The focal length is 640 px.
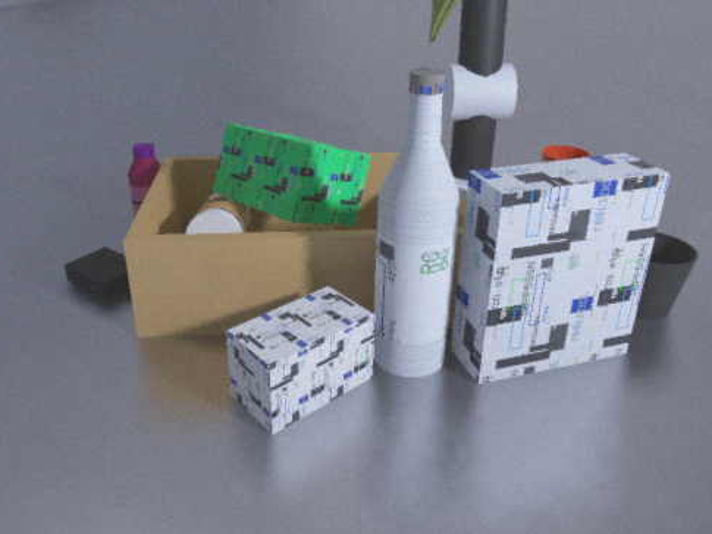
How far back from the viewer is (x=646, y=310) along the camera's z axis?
761 mm

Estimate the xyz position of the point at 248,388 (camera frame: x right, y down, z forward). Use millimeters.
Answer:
(-100, 111, 596)

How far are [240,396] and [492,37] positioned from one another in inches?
25.46

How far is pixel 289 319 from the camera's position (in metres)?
0.614

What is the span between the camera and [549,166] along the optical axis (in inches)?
24.40

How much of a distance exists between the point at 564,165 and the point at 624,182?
56 millimetres

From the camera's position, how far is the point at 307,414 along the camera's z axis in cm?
61.2

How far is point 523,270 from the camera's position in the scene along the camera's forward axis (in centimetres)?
60.7

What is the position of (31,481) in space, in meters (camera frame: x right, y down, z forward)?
(-0.270, 0.178, 0.531)

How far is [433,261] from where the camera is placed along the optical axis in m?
0.602

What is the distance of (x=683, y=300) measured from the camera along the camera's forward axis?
2.657ft

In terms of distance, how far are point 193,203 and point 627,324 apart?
22.58 inches

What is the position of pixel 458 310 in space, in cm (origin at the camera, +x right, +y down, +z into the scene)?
(10.5, 4.4, 67.5)

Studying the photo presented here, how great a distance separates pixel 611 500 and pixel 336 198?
0.403 metres

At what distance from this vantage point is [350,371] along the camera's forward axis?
632mm

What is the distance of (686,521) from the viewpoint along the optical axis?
1.732 feet
